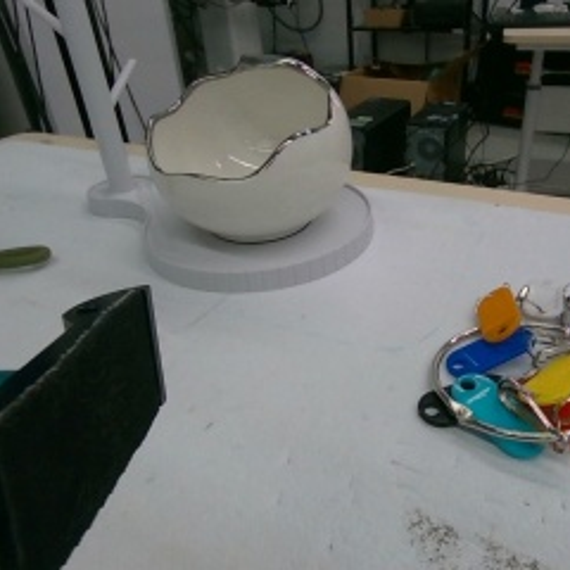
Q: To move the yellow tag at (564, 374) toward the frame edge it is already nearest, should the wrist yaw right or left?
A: Left.
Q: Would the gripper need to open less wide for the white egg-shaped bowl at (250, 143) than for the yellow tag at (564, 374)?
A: No.
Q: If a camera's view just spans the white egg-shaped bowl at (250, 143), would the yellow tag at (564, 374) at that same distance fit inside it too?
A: Yes.
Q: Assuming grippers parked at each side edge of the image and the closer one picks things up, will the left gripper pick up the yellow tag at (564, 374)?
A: No.
